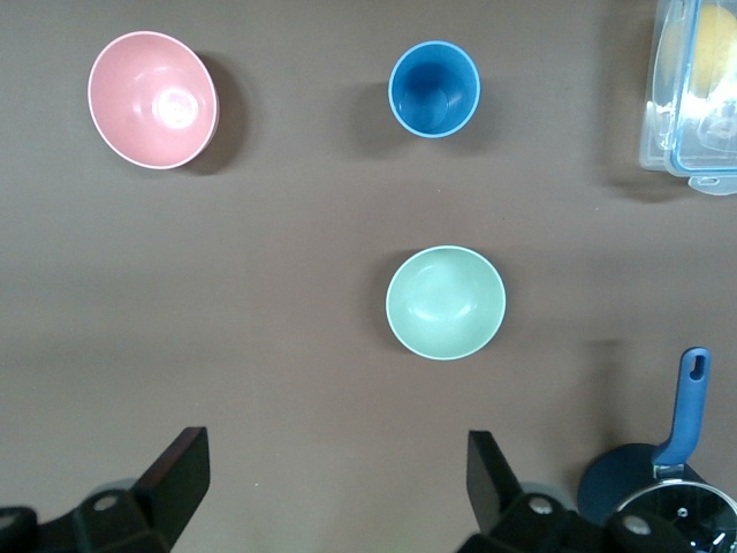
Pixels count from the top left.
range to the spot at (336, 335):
22.7 inches
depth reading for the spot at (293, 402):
23.6 inches
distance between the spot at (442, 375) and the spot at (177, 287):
14.2 inches
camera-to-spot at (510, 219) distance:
21.2 inches
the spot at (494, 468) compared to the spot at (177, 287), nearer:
the spot at (494, 468)
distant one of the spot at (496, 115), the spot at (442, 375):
the spot at (442, 375)
